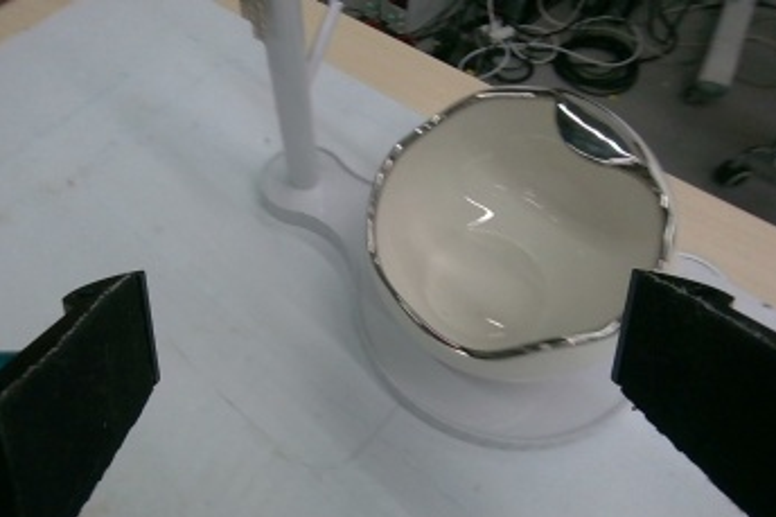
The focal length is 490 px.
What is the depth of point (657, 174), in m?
0.189
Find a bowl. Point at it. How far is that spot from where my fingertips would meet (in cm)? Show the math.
Where the fingertips would meet: pixel (369, 299), depth ≈ 11.2 cm
Bowl: pixel (519, 202), depth ≈ 26.9 cm
Forward = object depth − fingertip depth = 26.9 − 11.2 = 15.7 cm
Right of the fingertips ≈ 9.5 cm
Down from the fingertips ≈ -4.4 cm
Straight-line distance = √(forward² + right² + down²) = √(15.7² + 9.5² + (-4.4)²) = 18.9 cm
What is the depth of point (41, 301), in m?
0.305
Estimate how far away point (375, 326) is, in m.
0.269
